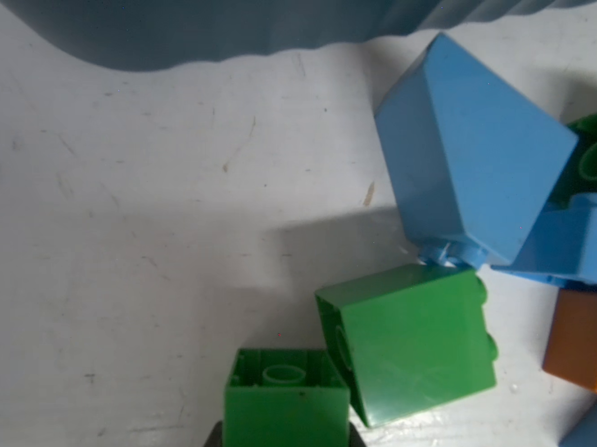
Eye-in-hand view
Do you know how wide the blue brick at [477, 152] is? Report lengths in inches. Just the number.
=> 2.2
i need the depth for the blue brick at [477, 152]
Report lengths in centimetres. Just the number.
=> 8.3
